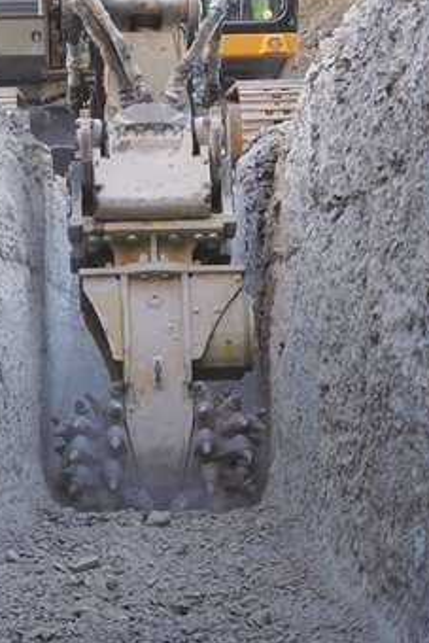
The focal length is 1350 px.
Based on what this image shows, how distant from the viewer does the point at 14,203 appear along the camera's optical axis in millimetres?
7768

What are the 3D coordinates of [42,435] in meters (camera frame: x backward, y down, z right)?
(-8.36, 0.71, -1.06)

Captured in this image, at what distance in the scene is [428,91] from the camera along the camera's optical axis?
410cm

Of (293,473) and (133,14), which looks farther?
(133,14)

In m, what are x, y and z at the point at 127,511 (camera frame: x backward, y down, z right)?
(-7.39, 1.04, -0.48)

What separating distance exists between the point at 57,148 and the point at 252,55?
2039 mm

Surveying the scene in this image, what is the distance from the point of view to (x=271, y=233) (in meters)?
8.50

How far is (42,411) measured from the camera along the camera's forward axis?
852cm

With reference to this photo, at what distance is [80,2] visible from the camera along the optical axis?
27.9 ft

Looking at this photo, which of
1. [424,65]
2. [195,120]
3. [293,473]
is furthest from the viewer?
[195,120]

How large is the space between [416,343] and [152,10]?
5079 mm

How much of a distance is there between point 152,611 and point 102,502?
2638 millimetres

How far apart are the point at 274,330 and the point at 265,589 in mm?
2682

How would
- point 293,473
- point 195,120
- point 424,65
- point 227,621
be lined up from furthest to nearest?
point 195,120
point 293,473
point 227,621
point 424,65

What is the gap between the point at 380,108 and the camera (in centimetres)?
488

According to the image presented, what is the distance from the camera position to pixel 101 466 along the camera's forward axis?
7.97 m

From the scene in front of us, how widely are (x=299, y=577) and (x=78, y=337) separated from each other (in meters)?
4.70

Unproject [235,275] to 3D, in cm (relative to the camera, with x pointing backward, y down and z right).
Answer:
(-801, -27, 12)

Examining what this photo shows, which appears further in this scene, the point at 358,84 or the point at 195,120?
the point at 195,120

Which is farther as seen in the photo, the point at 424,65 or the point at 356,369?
the point at 356,369

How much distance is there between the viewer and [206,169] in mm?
8249

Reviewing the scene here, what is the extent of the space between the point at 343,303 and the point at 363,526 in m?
0.98

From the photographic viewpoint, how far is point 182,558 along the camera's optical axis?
6.26 m
